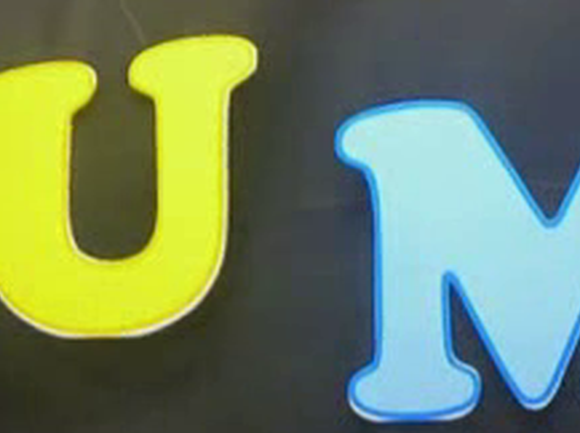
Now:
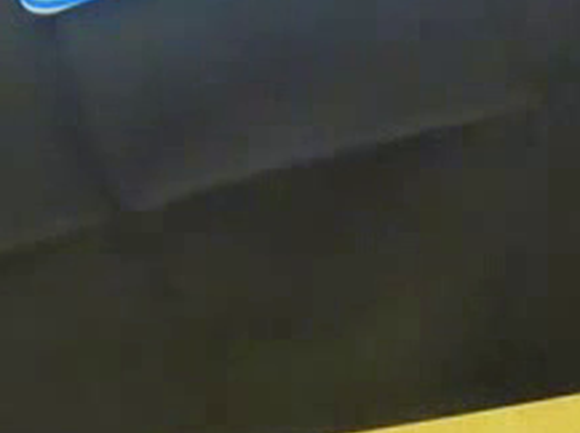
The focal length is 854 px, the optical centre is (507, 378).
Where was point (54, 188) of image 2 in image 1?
out of view
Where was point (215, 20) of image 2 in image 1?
out of view
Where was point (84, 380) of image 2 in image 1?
out of view
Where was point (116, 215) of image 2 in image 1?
out of view
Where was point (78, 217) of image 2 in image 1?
out of view
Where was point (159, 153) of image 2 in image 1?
out of view
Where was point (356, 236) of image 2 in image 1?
out of view
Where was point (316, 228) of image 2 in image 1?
out of view
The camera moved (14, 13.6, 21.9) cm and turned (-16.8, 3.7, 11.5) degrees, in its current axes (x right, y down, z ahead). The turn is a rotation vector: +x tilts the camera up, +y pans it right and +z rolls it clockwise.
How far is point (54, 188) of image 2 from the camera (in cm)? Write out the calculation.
In image 1: out of view, so can't triangulate
Depth ~ 51.2 cm
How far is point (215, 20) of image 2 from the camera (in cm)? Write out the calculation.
In image 1: out of view, so can't triangulate
Depth ~ 47.0 cm
